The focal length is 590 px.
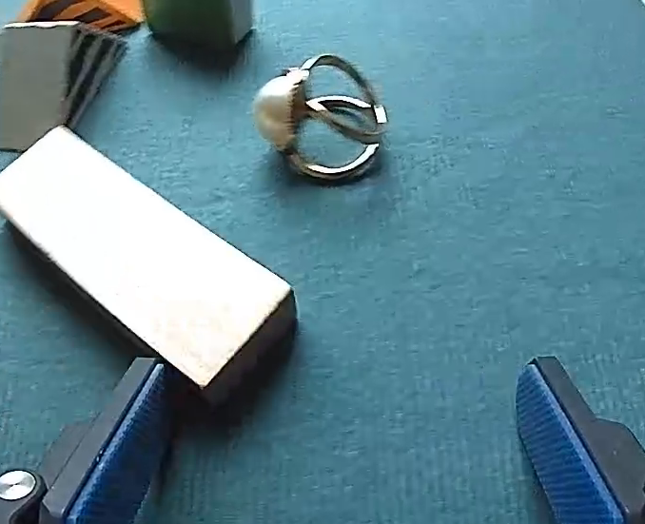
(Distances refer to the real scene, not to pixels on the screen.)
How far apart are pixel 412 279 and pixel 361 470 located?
0.050 metres

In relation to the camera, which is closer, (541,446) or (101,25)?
(541,446)

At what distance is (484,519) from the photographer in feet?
0.362

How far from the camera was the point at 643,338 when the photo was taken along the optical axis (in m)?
0.131

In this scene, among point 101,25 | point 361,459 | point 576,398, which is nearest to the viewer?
point 576,398

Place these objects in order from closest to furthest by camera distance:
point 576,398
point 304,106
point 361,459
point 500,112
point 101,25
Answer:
point 576,398 → point 361,459 → point 304,106 → point 500,112 → point 101,25

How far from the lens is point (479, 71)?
19.1cm

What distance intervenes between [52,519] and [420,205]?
0.120m

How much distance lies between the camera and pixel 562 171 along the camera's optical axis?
0.537ft

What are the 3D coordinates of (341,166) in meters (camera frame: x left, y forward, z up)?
(-0.005, 0.163, 0.027)

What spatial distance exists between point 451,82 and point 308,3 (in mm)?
72

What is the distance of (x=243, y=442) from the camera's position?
0.122 metres

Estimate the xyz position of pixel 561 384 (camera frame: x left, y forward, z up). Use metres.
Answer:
(-0.045, 0.103, -0.024)

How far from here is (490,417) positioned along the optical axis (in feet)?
0.404

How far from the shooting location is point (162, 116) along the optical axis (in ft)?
0.593

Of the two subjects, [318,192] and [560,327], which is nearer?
[560,327]

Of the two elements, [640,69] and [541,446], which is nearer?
[541,446]

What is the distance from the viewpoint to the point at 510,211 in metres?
0.155

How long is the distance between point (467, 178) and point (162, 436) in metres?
0.107

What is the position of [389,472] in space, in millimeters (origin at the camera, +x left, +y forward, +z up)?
(-14, 117, -44)

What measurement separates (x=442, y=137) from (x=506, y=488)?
104 mm

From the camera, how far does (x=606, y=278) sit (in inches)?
5.58
